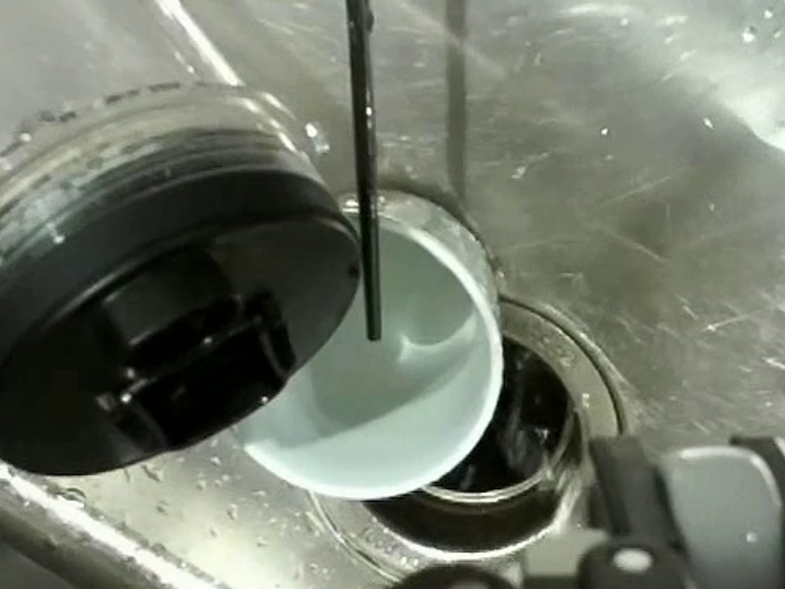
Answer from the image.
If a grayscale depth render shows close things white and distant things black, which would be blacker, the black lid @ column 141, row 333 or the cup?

the cup

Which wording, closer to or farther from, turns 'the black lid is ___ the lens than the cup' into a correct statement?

closer to

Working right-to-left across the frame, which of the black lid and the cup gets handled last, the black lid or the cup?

the black lid

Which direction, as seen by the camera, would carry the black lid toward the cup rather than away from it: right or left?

right

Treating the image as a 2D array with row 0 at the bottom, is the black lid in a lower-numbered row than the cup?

no

